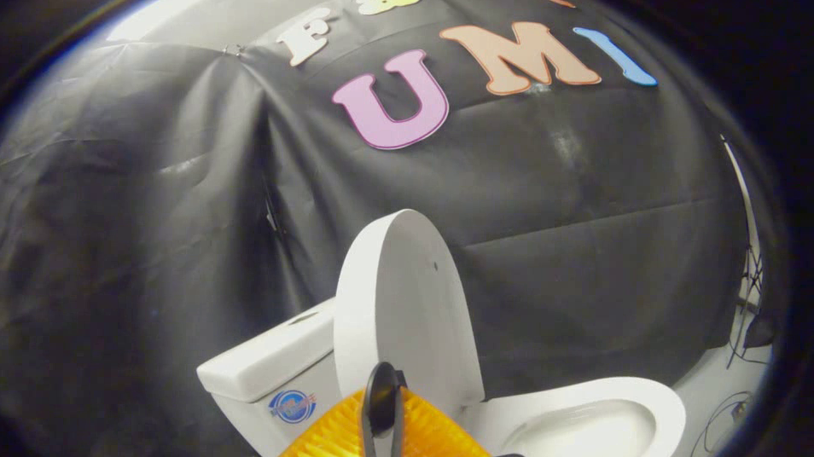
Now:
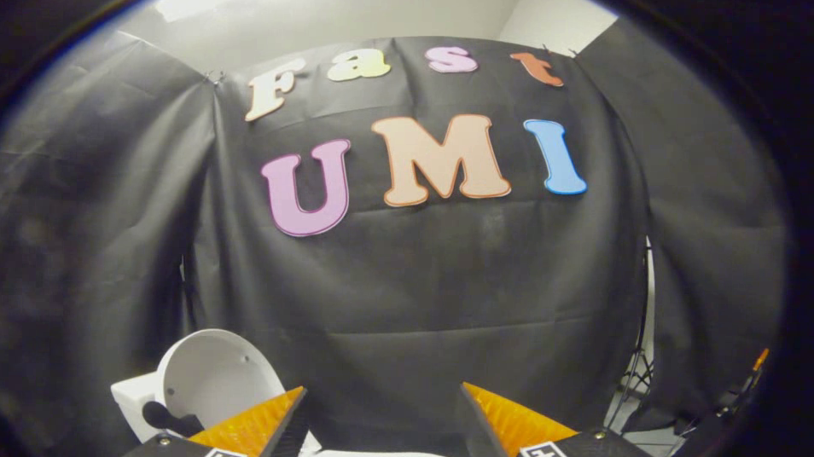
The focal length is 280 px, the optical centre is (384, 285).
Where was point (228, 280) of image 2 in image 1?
[329, 216]
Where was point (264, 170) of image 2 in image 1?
[336, 98]
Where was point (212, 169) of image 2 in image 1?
[272, 115]
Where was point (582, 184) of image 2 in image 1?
[651, 78]
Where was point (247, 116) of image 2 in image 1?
[292, 62]
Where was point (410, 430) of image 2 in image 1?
[572, 354]
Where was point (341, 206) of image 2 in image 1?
[441, 106]
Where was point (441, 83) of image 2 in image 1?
[477, 2]
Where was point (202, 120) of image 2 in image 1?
[242, 80]
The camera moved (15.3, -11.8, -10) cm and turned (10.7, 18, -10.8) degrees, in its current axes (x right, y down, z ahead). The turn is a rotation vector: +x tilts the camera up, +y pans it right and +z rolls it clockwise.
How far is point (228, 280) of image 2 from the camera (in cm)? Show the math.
Same point in image 1: (329, 216)
Lens distortion: too large to triangulate
Estimated depth ~ 81.9 cm
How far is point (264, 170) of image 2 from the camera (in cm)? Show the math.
Same point in image 1: (336, 98)
Lens distortion: too large to triangulate
Estimated depth ~ 82.2 cm
